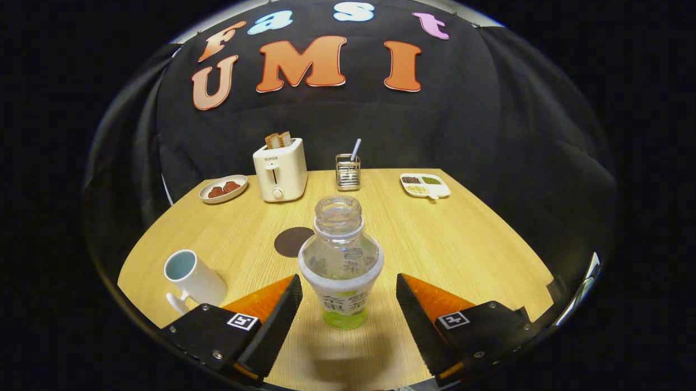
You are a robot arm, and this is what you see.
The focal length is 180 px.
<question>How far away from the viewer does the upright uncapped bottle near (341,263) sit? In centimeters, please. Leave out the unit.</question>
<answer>11.1</answer>
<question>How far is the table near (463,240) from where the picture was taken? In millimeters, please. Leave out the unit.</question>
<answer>320</answer>
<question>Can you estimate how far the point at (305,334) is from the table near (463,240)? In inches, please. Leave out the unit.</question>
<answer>13.8</answer>
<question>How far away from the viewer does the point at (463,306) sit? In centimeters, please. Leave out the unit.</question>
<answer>7.5</answer>
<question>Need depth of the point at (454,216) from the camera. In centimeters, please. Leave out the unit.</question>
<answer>39.6</answer>
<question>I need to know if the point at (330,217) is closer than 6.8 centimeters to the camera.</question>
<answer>no</answer>
